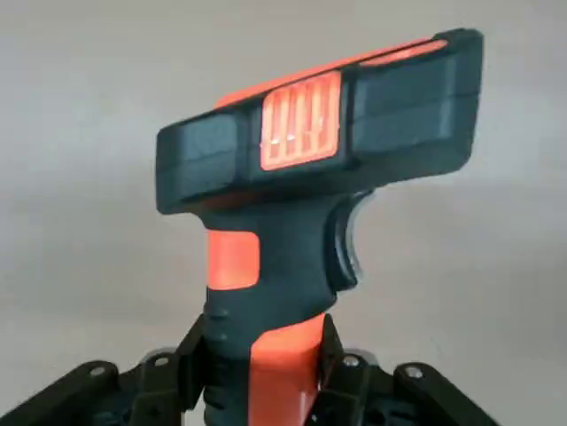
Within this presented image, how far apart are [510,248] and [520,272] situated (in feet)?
0.127

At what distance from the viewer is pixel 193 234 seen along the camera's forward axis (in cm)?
45.1

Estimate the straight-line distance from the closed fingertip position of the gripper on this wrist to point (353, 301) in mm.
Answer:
330

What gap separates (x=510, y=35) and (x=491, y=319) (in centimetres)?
36.7

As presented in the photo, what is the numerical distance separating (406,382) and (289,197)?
65mm

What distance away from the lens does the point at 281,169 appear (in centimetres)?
10.5

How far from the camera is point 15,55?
0.417 meters

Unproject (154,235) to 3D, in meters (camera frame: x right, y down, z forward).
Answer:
(-0.171, 0.023, 0.451)

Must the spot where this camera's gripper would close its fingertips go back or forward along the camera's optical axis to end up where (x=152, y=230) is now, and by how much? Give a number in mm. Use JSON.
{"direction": "forward", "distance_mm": 294}

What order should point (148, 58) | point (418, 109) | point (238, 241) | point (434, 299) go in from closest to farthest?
point (418, 109)
point (238, 241)
point (148, 58)
point (434, 299)

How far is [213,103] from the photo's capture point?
0.428 metres

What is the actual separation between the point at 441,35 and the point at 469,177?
1.323 ft

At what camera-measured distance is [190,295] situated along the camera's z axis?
46.2 centimetres

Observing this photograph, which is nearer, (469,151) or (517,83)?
(469,151)

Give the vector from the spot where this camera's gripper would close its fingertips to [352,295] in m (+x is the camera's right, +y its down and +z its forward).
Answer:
(0.098, 0.054, 0.306)

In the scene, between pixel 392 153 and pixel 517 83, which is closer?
pixel 392 153

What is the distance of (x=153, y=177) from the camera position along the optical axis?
44.0cm

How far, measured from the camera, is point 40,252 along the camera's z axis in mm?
452

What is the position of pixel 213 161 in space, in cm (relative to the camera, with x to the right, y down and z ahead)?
(-2.3, -1.8, 11.1)

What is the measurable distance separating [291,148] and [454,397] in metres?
0.081

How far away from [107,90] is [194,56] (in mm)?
117

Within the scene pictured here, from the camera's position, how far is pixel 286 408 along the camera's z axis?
130 mm

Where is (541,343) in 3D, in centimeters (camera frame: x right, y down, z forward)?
(36.1, 17.6, 47.9)

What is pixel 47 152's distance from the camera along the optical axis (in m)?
0.435

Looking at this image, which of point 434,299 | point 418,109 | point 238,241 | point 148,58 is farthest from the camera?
point 434,299

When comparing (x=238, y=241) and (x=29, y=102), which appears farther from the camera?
(x=29, y=102)

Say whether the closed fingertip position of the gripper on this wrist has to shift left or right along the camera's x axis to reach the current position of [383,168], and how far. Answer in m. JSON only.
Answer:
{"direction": "right", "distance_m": 0.037}
